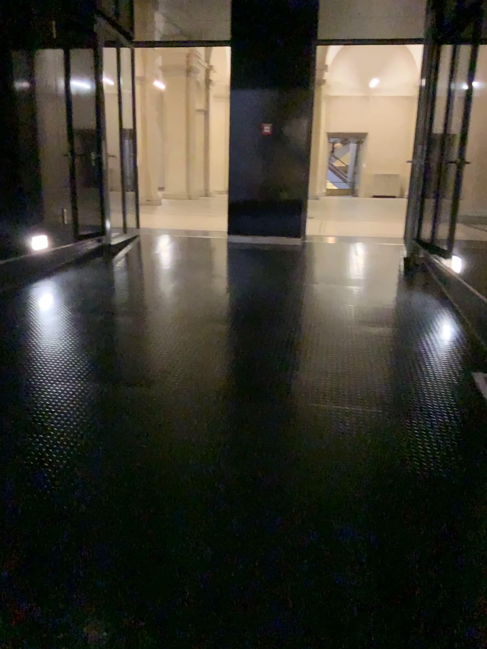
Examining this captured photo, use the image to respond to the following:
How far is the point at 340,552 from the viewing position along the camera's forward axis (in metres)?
1.81

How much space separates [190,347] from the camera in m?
3.58

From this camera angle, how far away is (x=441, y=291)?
4730 mm

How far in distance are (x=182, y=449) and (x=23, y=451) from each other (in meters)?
0.70

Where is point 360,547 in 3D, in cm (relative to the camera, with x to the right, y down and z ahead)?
(40, 78, 184)

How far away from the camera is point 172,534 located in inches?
75.0

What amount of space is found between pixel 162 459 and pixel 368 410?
1.10 metres

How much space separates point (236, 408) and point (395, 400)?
33.8 inches

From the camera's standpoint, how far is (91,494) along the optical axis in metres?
2.11

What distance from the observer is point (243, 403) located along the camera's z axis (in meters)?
2.88

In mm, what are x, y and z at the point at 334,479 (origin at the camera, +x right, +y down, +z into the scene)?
(378, 663, 2211)

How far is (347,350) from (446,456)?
1.24 m

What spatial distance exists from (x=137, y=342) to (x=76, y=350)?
394 mm

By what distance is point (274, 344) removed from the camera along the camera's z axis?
3.65 m

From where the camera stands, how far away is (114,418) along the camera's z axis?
269 cm

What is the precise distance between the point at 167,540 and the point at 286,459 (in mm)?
680

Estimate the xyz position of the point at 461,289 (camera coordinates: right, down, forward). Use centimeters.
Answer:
(187, -24, 461)

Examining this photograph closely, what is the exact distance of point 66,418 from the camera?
8.75ft
